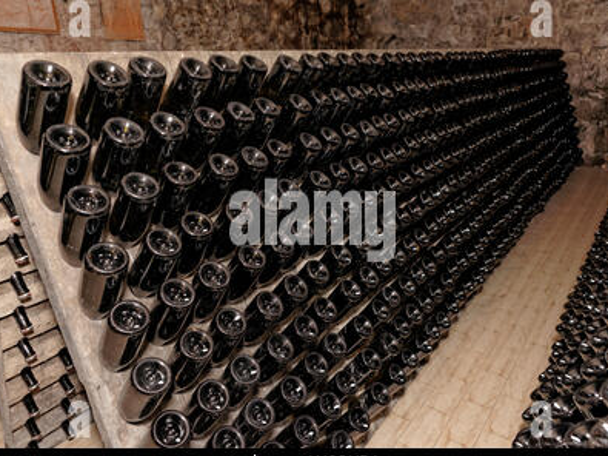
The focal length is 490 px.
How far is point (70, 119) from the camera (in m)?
0.980
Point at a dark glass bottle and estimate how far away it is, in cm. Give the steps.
Location: (42, 100)
Opposite edges: (28, 150), (51, 62)
Size in the image = √((51 - 28)² + (150 - 62)²) = 91 px
True size ≈ 17.0 cm
Depth = focal length · true size / size in the image = 490 · 17.0 / 91 = 91.5 cm
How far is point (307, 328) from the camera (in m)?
1.260
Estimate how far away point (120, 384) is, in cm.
98.4
